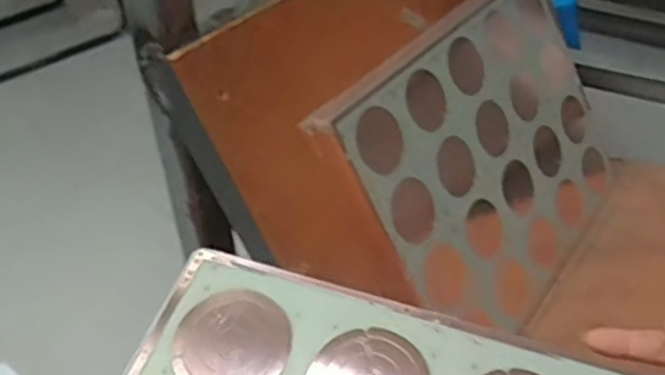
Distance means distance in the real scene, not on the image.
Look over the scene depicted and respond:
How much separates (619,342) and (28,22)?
2.187 meters

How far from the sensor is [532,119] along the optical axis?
0.865 meters

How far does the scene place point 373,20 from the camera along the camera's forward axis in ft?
2.416

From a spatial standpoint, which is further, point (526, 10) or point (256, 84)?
point (526, 10)

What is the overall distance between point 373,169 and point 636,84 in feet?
1.663

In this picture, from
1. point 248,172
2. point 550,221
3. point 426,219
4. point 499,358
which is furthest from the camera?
point 550,221

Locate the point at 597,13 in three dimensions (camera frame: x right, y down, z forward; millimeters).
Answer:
(678, -444, 1810)

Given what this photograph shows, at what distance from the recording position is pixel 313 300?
41.8 cm

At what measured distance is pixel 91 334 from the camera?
2.283 m

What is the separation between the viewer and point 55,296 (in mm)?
2252

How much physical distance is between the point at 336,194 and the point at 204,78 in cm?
15.7

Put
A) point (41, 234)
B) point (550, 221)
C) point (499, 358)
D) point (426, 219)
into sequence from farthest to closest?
point (41, 234) > point (550, 221) > point (426, 219) > point (499, 358)

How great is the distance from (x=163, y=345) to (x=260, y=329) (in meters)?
0.053

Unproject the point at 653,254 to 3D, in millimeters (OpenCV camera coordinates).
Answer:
(389, 81, 864)

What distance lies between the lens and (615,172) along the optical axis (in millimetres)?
975

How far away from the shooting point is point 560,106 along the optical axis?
3.021 feet

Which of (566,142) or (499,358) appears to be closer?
(499,358)

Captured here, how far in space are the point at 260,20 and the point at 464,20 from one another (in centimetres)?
27.2

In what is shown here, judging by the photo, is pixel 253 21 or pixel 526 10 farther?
pixel 526 10

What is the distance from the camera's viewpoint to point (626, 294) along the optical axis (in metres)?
0.840

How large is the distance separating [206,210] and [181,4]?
193 mm

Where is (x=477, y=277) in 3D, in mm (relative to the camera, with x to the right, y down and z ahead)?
(151, 94, 755)

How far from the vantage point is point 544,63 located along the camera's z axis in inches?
35.88
